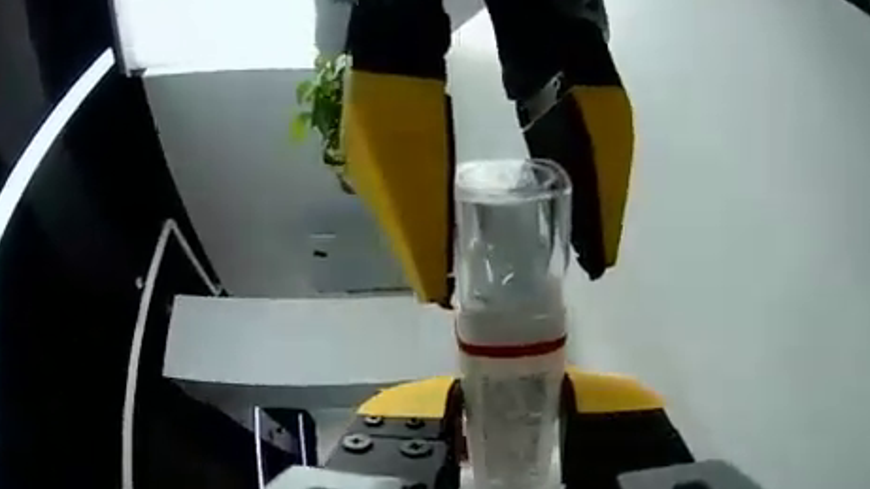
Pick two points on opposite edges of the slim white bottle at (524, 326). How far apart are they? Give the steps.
Real size ≈ 2.6 cm
Opposite edges: (457, 326), (565, 326)
Apparent size = 565 - 457 = 108 px
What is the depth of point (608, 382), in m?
0.10
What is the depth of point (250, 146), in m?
2.55
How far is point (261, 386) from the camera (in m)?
2.30
